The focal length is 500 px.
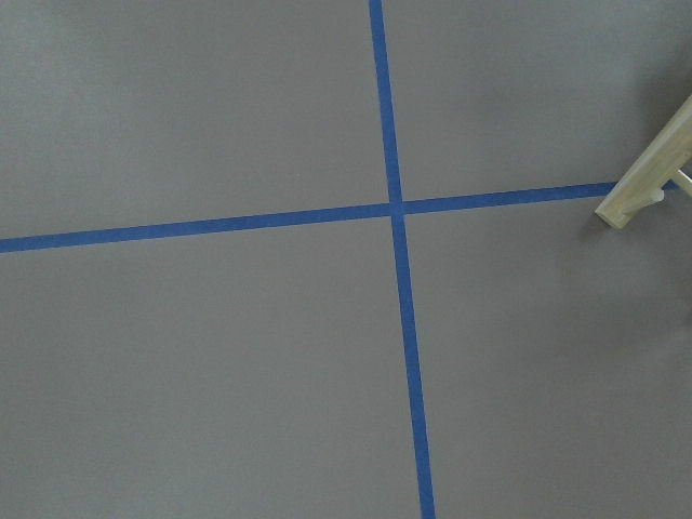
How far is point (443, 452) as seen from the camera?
37.1cm

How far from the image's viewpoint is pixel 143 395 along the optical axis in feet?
1.231

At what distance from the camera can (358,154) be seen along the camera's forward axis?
0.387 m

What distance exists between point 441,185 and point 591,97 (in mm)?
136

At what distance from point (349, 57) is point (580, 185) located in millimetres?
203

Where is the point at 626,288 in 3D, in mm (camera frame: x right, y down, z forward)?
(212, 20, 379)

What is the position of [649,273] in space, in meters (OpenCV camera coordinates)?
(0.230, 0.009, 0.380)

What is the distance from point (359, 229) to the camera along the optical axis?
38.3 centimetres

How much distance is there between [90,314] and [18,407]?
87mm

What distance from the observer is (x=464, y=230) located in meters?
0.383

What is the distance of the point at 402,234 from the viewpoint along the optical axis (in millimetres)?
383

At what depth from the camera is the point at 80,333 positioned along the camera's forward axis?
379 millimetres

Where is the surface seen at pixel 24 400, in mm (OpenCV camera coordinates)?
(-242, 105, 376)

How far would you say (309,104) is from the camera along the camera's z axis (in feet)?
1.278

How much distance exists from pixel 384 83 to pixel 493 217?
0.439 ft

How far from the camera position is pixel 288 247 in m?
0.382

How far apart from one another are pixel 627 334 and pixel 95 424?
0.404 meters

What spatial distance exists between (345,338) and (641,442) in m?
0.234
